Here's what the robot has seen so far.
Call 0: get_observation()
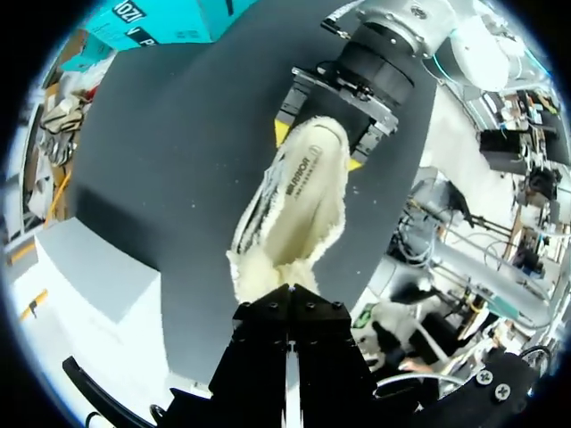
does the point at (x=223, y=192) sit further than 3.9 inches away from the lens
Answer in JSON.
{"result": true}
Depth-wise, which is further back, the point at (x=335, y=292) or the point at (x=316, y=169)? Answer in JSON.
{"result": "point at (x=335, y=292)"}
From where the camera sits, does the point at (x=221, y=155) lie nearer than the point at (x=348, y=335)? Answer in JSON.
{"result": false}
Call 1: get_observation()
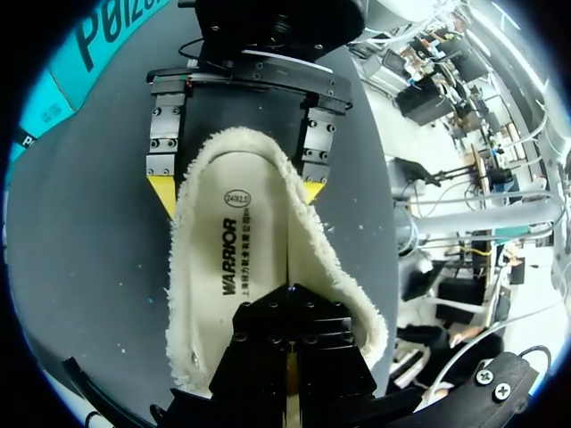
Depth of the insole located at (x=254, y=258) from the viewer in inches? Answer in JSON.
{"result_in": 4.7}
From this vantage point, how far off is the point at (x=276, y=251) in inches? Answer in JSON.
{"result_in": 4.8}
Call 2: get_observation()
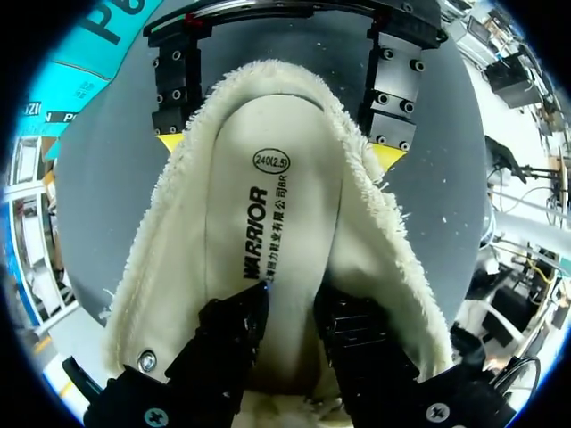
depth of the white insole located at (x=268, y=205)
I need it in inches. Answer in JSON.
{"result_in": 3.5}
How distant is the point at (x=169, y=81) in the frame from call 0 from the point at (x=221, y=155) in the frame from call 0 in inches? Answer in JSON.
{"result_in": 6.4}
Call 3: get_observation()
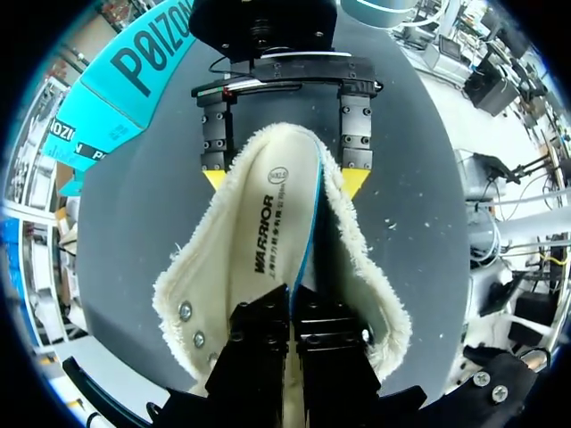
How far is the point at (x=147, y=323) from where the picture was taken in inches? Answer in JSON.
{"result_in": 6.2}
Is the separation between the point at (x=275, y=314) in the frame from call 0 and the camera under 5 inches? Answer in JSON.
{"result": true}
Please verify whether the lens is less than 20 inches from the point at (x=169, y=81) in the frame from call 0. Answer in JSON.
{"result": true}
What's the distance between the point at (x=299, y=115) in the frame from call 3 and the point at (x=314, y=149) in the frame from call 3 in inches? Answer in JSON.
{"result_in": 2.9}
